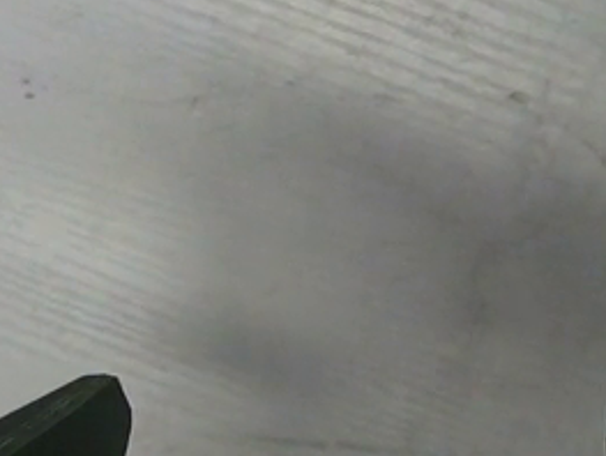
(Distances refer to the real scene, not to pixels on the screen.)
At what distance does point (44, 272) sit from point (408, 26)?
0.345ft

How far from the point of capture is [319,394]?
8.98 inches

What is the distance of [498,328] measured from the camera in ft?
0.734

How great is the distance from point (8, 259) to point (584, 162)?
141 millimetres

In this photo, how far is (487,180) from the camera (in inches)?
8.59

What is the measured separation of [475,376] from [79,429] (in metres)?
0.121

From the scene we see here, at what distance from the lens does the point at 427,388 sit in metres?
0.227

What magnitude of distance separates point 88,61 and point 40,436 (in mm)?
119

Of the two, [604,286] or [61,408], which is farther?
[604,286]

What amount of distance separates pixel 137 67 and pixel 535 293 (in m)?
0.110

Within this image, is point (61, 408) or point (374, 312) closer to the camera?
point (61, 408)

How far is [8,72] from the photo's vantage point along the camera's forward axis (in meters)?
0.219

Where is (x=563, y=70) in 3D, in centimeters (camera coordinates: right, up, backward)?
(6.2, 3.7, -21.3)

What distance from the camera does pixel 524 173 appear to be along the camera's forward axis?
21.7cm

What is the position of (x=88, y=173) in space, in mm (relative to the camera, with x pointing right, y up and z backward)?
(-50, 12, -222)

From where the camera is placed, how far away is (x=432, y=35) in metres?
0.214

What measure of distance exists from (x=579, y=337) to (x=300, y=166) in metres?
0.082

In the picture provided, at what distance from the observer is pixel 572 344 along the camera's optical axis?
22.3cm

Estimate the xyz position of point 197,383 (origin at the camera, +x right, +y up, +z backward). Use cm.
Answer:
(-2.6, -3.9, -22.9)

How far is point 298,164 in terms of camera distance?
8.64 inches
